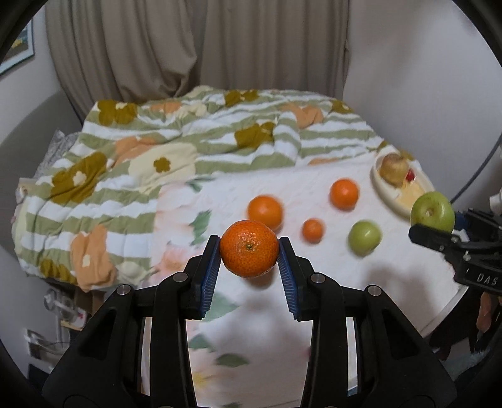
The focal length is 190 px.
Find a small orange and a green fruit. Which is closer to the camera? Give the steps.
Small orange: at (248, 245), depth ≈ 10.2 cm
Green fruit: at (365, 235), depth ≈ 24.9 cm
Comparison: 10.2 < 24.9
Closer to the camera: small orange
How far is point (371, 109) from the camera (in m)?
1.009
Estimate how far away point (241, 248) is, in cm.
10.1
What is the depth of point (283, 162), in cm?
60.9
